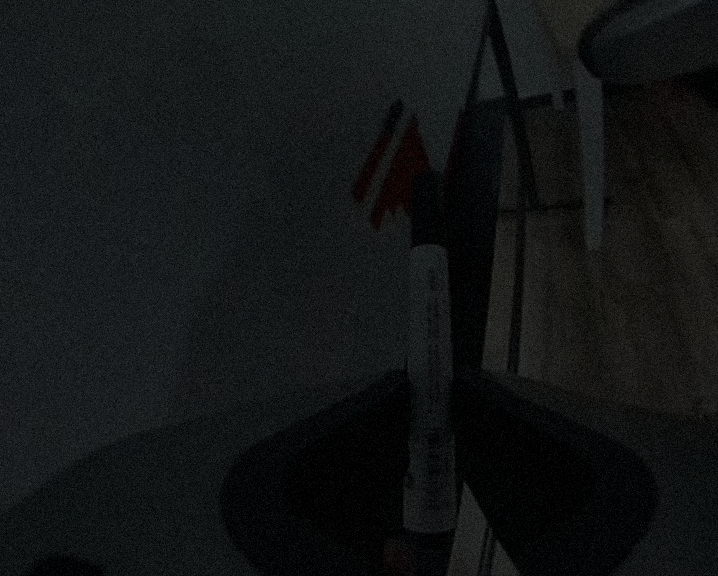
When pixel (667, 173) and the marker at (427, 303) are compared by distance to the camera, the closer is the marker at (427, 303).
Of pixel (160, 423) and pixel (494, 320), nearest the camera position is pixel (160, 423).
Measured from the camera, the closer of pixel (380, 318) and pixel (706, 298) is pixel (380, 318).
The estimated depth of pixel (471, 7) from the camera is 36.6 cm.
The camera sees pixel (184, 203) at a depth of 9.3 cm.
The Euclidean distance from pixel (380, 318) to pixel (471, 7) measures 50.9 cm.
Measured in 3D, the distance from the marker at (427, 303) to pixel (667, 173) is 143.6 cm.
